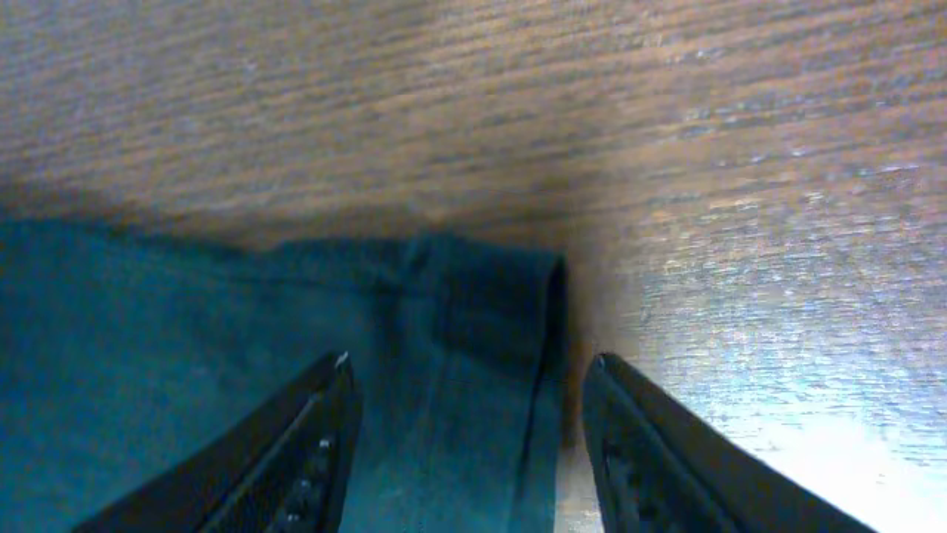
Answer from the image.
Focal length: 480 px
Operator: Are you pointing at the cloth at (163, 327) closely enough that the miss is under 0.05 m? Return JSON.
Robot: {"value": false}
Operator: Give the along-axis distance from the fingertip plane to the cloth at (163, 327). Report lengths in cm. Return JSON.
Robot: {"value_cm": 3.2}
